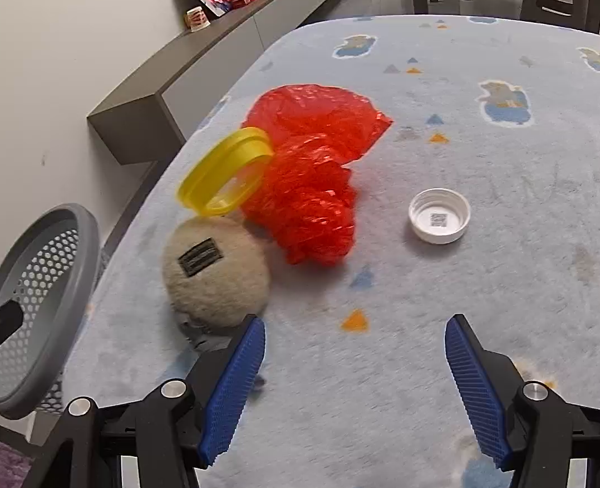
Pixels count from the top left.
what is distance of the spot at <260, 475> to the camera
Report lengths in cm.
15.5 cm
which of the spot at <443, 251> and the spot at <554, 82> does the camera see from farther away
the spot at <554, 82>
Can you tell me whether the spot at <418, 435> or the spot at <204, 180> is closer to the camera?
the spot at <418, 435>
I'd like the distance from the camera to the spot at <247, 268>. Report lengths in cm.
19.8 cm
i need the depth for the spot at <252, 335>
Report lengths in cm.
10.9 cm
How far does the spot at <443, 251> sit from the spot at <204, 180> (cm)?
15.4 cm
